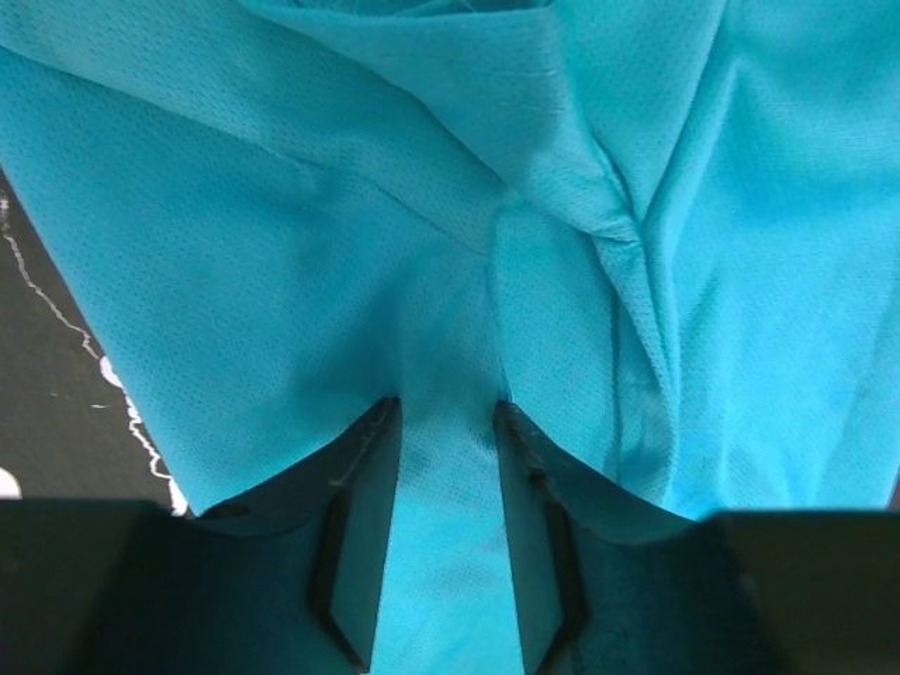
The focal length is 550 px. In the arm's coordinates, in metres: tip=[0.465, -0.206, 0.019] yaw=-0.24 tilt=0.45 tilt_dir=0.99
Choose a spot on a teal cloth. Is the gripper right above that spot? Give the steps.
Teal cloth: at (608, 214)
Going straight down, the gripper lands at: (443, 409)
Error right in the picture ~ 0.036 m
Error up in the picture ~ 0.055 m
Picture right, in the arm's axes = (cos(yaw), sin(yaw)) = (cos(-0.24), sin(-0.24)) = (0.971, -0.238)
Picture up, in the arm's axes = (-sin(yaw), cos(yaw)) = (0.238, 0.971)
Move = error right * picture right + error up * picture up = 0.036 * (0.971, -0.238) + 0.055 * (0.238, 0.971) = (0.048, 0.045) m
Target = tip + move = (0.465, -0.206) + (0.048, 0.045) = (0.513, -0.161) m
Length of the move = sqrt(0.048**2 + 0.045**2) = 0.066 m
Lined up (within 0.02 m)? 0.066 >= 0.02, so no
